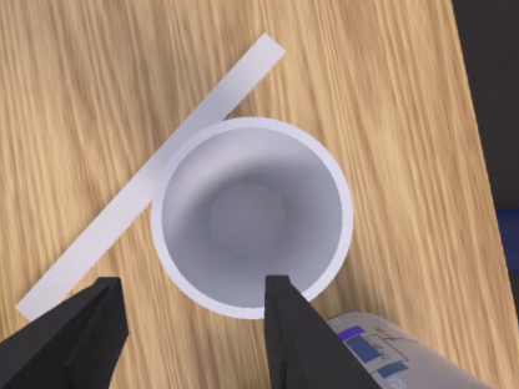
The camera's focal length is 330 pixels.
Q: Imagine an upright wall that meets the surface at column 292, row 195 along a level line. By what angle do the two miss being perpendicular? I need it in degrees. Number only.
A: 78
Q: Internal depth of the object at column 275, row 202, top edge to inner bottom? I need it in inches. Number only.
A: 3.2
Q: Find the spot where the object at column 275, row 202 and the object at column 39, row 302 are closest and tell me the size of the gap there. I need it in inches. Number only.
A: 1.0
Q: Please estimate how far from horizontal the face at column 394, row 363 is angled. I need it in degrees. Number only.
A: 90
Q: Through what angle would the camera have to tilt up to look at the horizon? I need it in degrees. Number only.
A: 84
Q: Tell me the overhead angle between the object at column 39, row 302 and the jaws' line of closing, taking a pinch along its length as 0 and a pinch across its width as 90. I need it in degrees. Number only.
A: 48
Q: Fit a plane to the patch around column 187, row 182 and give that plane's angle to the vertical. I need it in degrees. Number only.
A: 5
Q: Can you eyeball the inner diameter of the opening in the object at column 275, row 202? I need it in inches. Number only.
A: 2.8
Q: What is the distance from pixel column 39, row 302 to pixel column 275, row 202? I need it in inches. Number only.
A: 6.4
